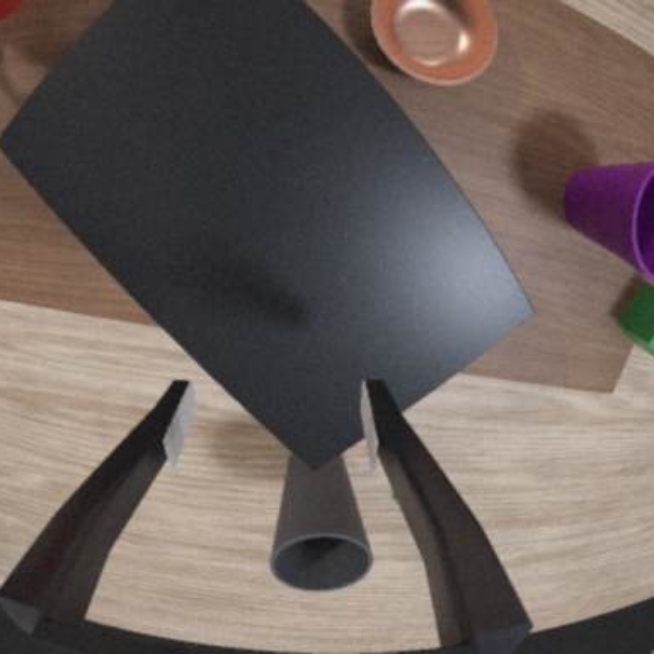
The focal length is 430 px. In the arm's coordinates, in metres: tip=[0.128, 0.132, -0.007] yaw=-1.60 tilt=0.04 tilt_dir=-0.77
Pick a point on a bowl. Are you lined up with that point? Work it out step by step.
Bowl: at (436, 38)
Spot straight below the gripper: (281, 340)
Error right in the picture ≈ 0.101 m
Error up in the picture ≈ 0.166 m
Picture right, in the arm's axes = (cos(yaw), sin(yaw)) = (cos(-1.60), sin(-1.60)) = (-0.029, -1.000)
Picture up, in the arm's axes = (-sin(yaw), cos(yaw)) = (1.000, -0.029)
Move = error right × picture right + error up × picture up = 0.101 × (-0.029, -1.000) + 0.166 × (1.000, -0.029) = (0.163, -0.106) m
Goal = tip + move = (0.128, 0.132) + (0.163, -0.106) = (0.291, 0.026) m
Length of the move = √(0.163² + (-0.106)²) = 0.194 m
Lined up (within 0.02 m)? 0.194 ≥ 0.02, so no
